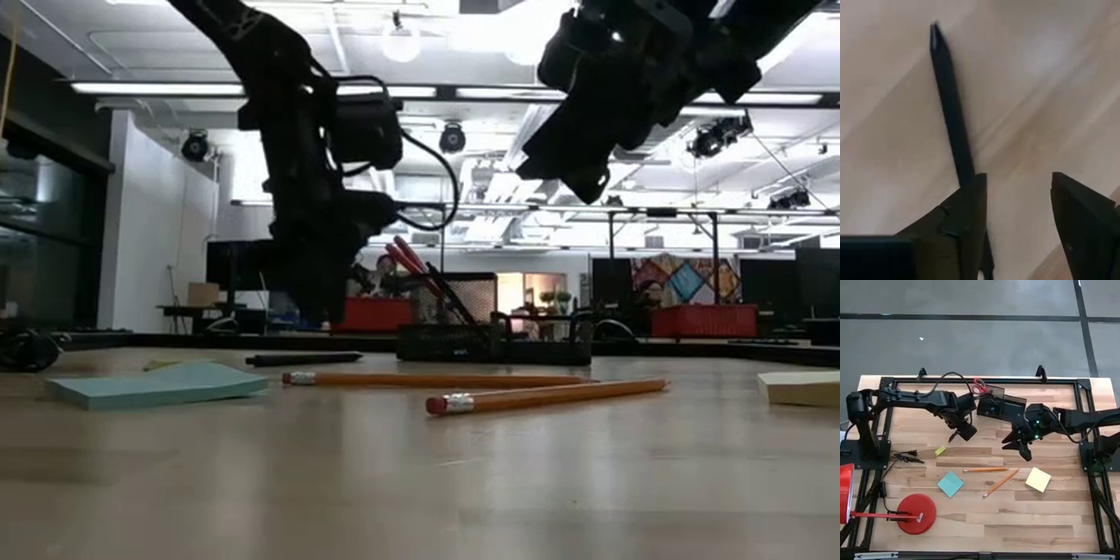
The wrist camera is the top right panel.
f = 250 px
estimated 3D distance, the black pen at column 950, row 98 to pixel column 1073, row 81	0.07 metres
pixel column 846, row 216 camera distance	0.14 metres
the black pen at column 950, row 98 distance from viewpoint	0.13 metres
